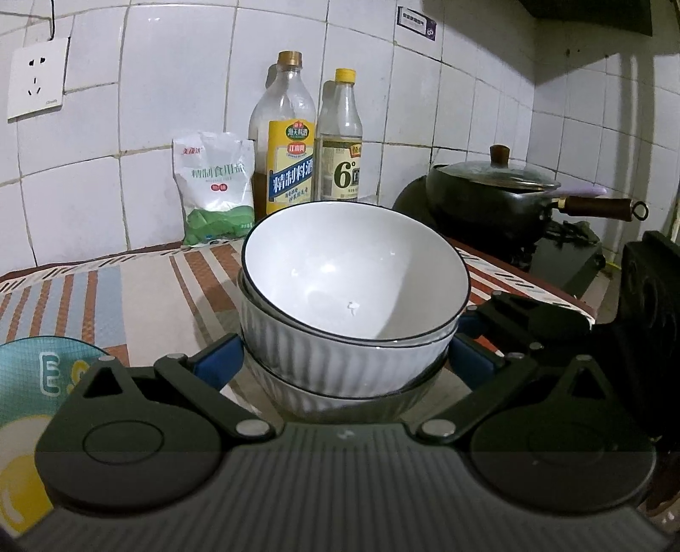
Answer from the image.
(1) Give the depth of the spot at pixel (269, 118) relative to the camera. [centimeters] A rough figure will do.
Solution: About 38cm.
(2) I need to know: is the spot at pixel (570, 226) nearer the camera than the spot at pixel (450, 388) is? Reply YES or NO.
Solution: NO.
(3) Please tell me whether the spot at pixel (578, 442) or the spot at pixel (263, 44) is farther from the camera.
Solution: The spot at pixel (263, 44).
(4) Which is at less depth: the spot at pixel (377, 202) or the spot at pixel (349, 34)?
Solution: The spot at pixel (349, 34).
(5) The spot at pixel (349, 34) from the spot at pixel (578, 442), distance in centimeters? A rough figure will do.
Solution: About 57cm.
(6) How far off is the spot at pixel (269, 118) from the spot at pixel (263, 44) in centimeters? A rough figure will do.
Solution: About 12cm.
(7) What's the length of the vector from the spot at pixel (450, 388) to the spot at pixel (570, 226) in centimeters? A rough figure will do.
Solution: About 89cm.
